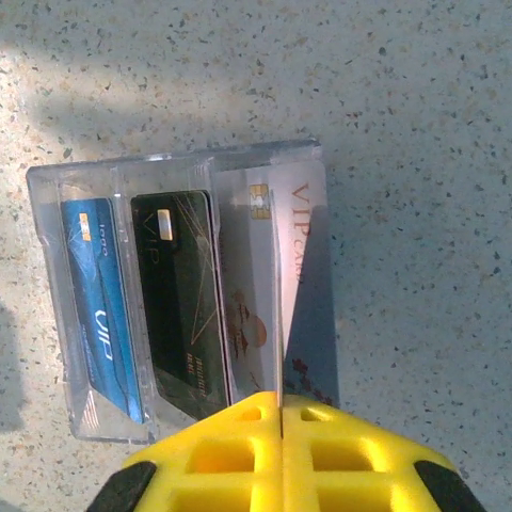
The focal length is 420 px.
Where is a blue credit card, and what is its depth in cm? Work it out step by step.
Pixel: (99, 288)
Opposite edges: (85, 199), (117, 405)
Size in the image = √((117 − 85)² + (405 − 199)²) = 208 px
Real size ≈ 8.4 cm
Depth = focal length × real size / size in the image = 420 × 8.4 / 208 = 17.0 cm
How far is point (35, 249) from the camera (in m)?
0.193
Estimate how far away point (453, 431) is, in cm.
20.4
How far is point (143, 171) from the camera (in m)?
0.139
